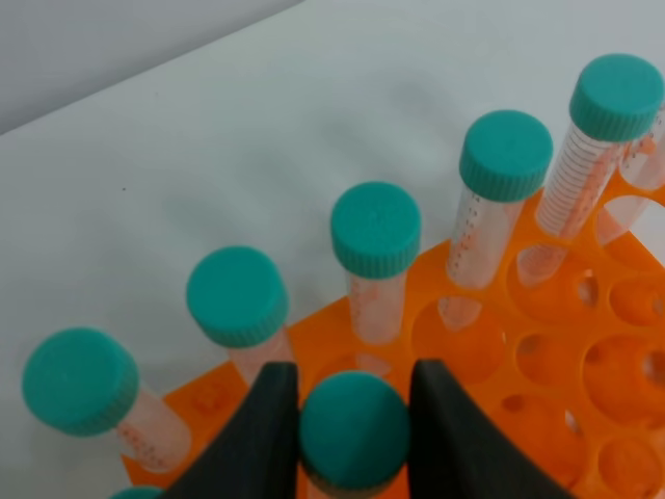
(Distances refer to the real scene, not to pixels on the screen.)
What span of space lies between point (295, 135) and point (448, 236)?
0.092m

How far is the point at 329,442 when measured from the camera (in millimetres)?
105

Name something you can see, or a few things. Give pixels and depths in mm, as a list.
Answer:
- test tube (354, 431): 106 mm

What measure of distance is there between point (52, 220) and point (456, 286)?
0.629 feet

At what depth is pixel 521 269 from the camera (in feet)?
0.772

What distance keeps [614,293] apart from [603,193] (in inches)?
1.32

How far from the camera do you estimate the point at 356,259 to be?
0.144 m

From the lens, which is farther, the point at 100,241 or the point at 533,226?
the point at 100,241

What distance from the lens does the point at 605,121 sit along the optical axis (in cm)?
15.7

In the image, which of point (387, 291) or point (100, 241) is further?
point (100, 241)

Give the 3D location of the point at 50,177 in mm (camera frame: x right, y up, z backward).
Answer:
(-137, 36, -304)

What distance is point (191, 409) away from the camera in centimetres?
18.4

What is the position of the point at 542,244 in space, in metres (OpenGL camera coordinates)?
(0.070, 0.003, -0.216)

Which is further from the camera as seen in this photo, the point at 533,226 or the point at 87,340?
the point at 533,226

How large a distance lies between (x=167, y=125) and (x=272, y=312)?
20.6 cm

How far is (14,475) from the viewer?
234 millimetres

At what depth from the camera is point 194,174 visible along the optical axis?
0.303 m

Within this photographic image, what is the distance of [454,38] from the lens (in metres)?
0.345
